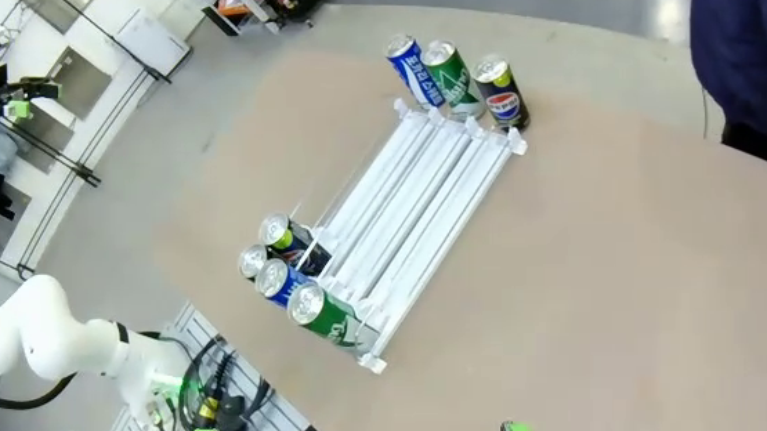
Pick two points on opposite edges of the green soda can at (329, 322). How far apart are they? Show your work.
Physical size ≈ 4.6 cm
Endpoints: (322, 335), (343, 302)
Size in pixels = √((343 - 322)² + (335 - 302)²) = 39 px
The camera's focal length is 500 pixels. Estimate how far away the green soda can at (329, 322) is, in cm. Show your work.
Distance = focal length · physical size / size in pixels = 500 · 4.6 / 39 = 59.0 cm
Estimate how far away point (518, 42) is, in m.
1.953
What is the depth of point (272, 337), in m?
0.780
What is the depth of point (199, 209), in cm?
104.0
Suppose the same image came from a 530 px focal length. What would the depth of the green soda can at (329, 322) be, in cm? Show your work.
Distance = focal length · physical size / size in pixels = 530 · 4.6 / 39 = 62.5 cm
